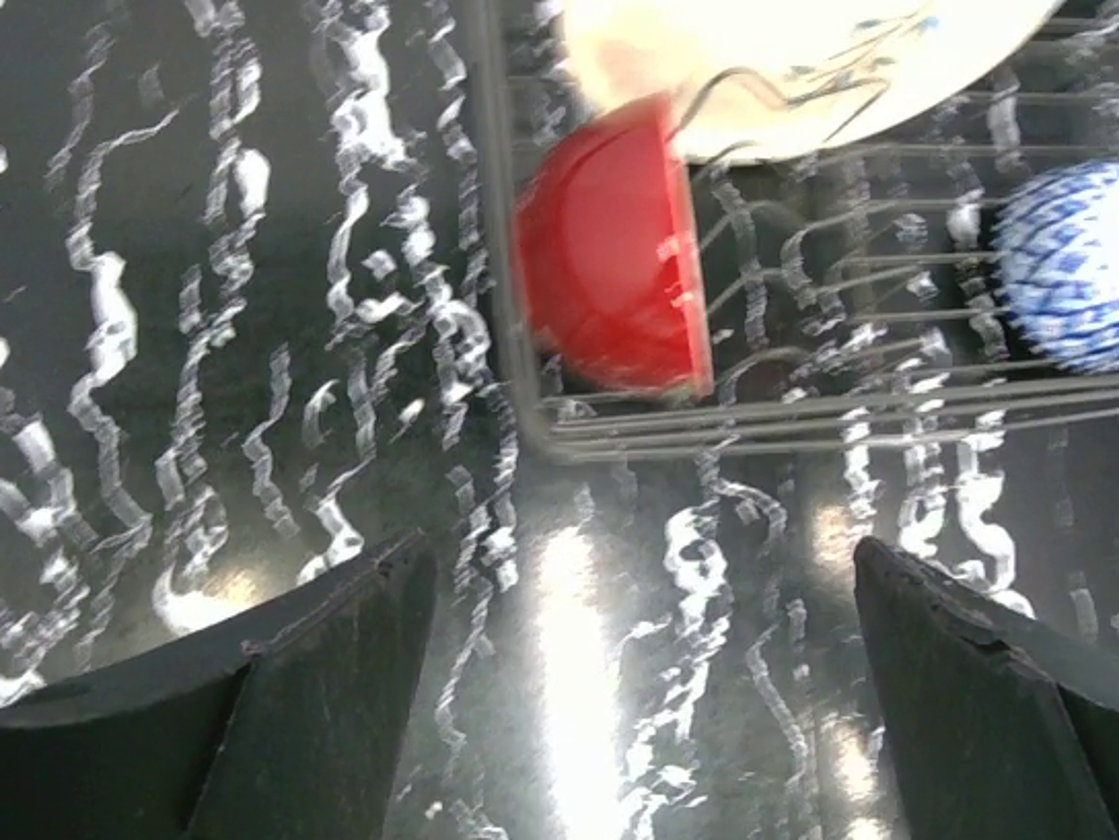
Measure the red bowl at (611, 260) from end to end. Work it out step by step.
True size ≈ 9.7 cm
Edges: (588, 124), (627, 392)
Size in the image = √((627 − 588)² + (392 − 124)²) = 271 px
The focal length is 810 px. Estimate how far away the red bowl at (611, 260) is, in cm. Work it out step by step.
Depth = focal length × true size / size in the image = 810 × 9.7 / 271 = 29.0 cm
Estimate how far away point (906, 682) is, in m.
0.123
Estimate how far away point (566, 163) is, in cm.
28.0
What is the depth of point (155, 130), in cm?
34.1
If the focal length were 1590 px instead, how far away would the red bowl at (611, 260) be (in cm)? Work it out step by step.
Depth = focal length × true size / size in the image = 1590 × 9.7 / 271 = 56.9 cm
